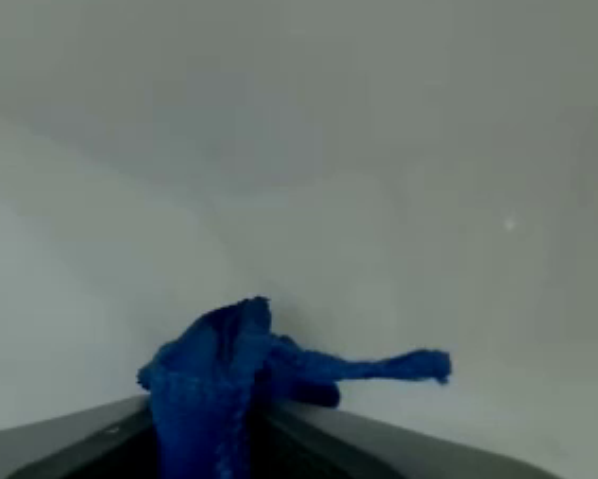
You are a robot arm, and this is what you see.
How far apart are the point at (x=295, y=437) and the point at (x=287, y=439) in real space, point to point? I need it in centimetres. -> The distance is about 0.4 cm.
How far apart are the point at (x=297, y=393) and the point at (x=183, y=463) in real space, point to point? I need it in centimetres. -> The distance is about 4.4 cm.
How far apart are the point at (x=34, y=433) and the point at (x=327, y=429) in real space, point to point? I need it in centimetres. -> The distance is about 7.4 cm.
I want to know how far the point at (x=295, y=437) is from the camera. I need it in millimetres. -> Estimated at 74 mm.
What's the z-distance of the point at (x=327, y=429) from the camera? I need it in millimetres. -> That's 77 mm.
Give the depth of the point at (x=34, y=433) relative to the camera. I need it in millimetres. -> It's 53 mm away.
